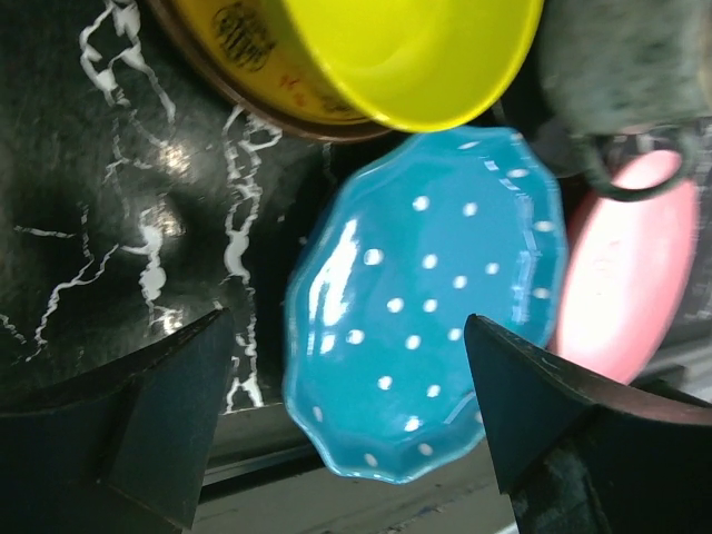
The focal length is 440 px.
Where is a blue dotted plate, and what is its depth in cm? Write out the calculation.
Location: (443, 233)
Opposite edges: (319, 451), (525, 145)
Size in pixels = √((525 - 319)² + (451 - 145)²) = 369 px
Real size ≈ 18.4 cm
Depth = focal length × real size / size in pixels = 440 × 18.4 / 369 = 21.9 cm
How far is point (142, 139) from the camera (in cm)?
15.1
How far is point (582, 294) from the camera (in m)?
0.343
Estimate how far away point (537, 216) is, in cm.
26.1
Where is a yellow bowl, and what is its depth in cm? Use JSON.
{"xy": [421, 66], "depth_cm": 18.1}
